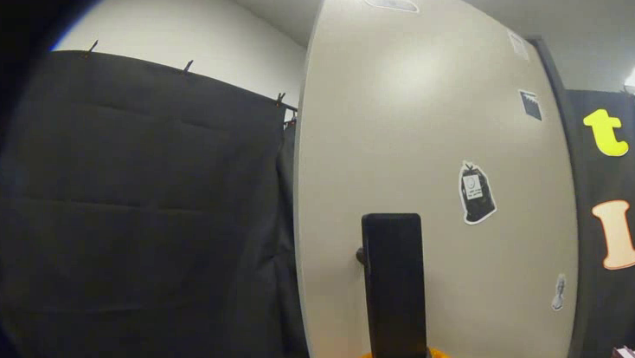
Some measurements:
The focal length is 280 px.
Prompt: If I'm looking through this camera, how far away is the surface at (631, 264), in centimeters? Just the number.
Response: 52.4

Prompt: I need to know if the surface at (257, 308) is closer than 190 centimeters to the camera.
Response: Yes.

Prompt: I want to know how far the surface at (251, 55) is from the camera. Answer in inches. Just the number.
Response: 73.2

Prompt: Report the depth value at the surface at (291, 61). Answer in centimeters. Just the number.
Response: 221.9

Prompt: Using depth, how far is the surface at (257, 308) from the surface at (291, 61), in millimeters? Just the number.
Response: 2082

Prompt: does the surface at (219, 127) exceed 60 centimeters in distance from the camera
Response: Yes.

